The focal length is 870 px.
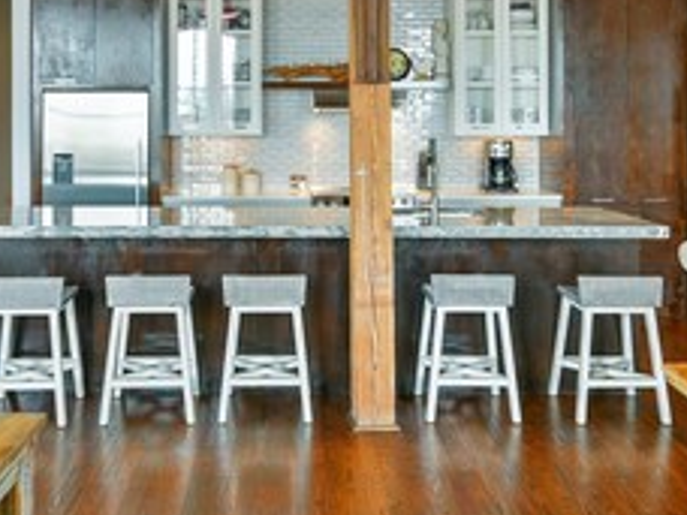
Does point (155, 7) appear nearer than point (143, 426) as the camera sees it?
No

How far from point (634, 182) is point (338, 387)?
2849 millimetres

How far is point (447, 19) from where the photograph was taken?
21.2ft

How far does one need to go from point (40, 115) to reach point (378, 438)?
11.6 ft

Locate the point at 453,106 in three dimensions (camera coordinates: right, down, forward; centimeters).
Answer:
(81, -115, 651)

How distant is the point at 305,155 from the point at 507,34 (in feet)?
5.80

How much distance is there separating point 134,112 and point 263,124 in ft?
3.31

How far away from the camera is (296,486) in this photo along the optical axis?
3550 mm

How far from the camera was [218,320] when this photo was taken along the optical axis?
454 cm

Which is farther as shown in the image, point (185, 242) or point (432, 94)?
point (432, 94)

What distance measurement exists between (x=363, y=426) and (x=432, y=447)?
36 cm

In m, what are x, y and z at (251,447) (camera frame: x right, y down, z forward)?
(-0.42, 0.81, 3.93)

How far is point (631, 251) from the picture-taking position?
4.64 meters

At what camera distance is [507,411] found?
14.7 ft

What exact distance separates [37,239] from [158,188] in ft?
6.44

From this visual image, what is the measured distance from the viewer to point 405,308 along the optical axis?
15.0ft

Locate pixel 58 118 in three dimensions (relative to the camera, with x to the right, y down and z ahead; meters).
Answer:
(-2.04, -1.00, 6.02)

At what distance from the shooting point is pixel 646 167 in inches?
244

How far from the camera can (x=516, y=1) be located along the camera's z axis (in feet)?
20.6

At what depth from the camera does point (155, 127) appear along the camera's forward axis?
6.11m

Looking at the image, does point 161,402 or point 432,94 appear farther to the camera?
point 432,94
